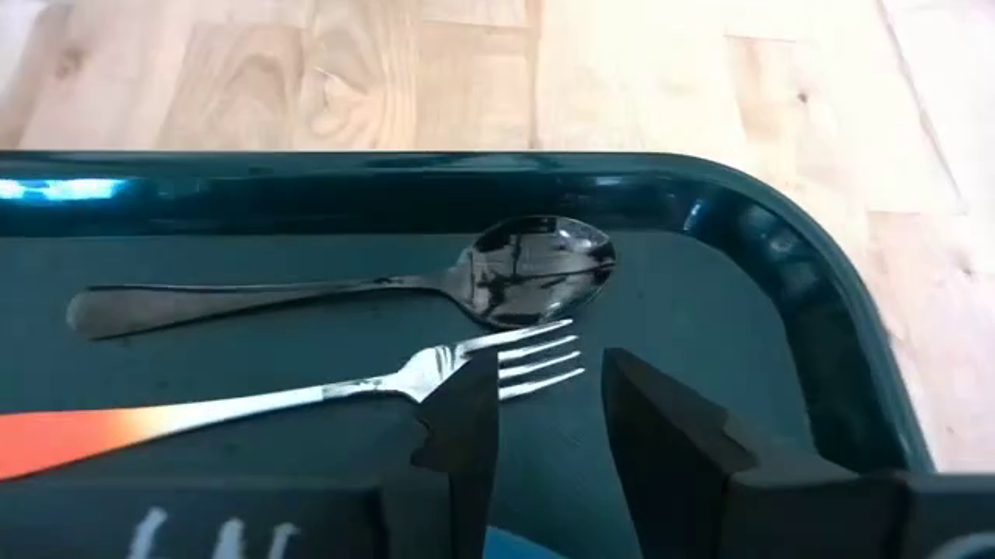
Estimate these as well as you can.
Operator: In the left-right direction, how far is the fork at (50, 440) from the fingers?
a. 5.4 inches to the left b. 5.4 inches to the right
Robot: a. 5.4 inches to the left
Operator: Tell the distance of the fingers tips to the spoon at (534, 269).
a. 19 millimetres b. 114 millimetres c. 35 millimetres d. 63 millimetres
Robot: d. 63 millimetres
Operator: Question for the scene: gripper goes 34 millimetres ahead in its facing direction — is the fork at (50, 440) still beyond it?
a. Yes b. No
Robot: b. No
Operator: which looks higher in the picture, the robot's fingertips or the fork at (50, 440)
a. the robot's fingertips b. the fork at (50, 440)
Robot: a. the robot's fingertips
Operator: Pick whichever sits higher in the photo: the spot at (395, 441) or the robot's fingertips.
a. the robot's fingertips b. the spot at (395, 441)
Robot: a. the robot's fingertips
